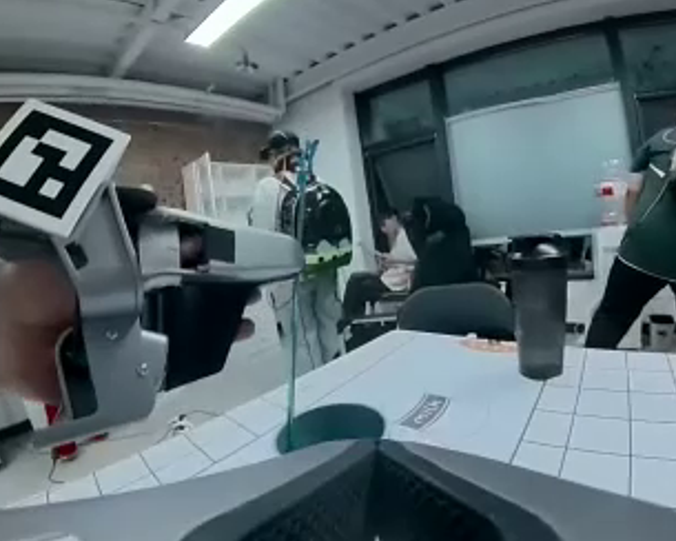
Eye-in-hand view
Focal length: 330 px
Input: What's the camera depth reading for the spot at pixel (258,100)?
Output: 12.7 feet, roughly.
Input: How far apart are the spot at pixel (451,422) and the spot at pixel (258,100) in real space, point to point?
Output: Roughly 14.2 feet.
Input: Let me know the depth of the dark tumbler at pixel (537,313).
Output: It's 1.4 feet away.
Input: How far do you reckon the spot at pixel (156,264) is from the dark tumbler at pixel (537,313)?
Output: Somewhere around 1.5 feet.
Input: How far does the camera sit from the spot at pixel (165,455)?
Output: Its depth is about 1.3 feet.
